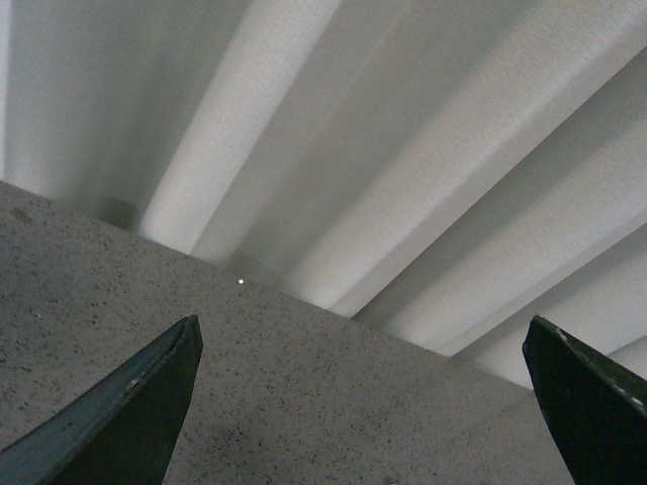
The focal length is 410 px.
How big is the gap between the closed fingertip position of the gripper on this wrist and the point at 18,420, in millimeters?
208

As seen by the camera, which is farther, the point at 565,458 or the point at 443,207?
the point at 443,207

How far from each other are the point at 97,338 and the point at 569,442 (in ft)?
0.871

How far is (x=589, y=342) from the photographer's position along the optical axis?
49.0 centimetres

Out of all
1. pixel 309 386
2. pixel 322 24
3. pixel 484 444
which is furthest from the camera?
pixel 484 444

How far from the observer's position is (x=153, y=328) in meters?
0.289

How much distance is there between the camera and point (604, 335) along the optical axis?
0.481 metres

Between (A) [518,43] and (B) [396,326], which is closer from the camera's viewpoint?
(A) [518,43]

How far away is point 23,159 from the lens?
28.9 cm

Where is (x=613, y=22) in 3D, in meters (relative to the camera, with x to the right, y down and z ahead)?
(0.182, -0.142, 0.252)

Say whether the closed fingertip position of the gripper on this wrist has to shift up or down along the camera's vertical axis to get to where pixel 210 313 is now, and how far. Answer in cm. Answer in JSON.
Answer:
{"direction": "down", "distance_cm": 3.2}

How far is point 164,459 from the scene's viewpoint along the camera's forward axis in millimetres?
83

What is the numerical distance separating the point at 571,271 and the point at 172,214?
1.266 feet

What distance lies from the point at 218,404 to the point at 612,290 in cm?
44.1

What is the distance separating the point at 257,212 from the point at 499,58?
221mm

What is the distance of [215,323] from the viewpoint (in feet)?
1.072

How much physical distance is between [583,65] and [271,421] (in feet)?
1.079

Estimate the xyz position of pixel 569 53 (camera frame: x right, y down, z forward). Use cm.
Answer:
(16.4, -13.0, 26.6)

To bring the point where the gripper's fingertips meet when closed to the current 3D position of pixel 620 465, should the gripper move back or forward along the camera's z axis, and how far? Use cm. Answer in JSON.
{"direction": "back", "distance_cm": 3.1}

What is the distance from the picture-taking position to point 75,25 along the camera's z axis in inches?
9.40

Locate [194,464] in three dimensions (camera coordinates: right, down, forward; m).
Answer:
(-0.078, 0.131, 0.242)

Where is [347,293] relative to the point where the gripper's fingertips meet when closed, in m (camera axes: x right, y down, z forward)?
(0.015, 0.024, 0.303)

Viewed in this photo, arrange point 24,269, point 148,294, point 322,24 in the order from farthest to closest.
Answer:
point 148,294
point 24,269
point 322,24

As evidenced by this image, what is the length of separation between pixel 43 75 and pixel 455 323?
43.1 cm

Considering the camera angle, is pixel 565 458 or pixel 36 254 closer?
pixel 565 458

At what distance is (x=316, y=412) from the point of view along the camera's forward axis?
1.064 ft

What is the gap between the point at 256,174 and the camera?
1.031 ft
